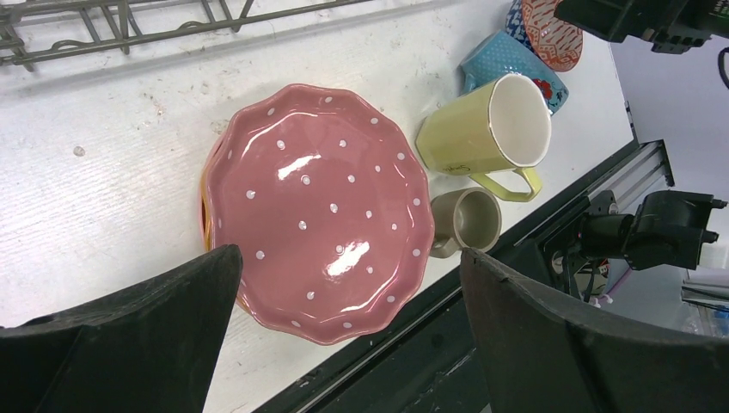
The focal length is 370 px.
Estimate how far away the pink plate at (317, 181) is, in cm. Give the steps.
Physical span ≈ 19.1 cm
Edge pixels: (261, 101), (381, 329)
Span in pixels = √((381 − 261)² + (329 − 101)²) = 258 px
Distance from the camera = focal length × physical span / span in pixels = 370 × 19.1 / 258 = 27.4 cm
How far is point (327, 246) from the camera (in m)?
0.29
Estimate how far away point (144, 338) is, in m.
0.09
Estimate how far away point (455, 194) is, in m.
0.37
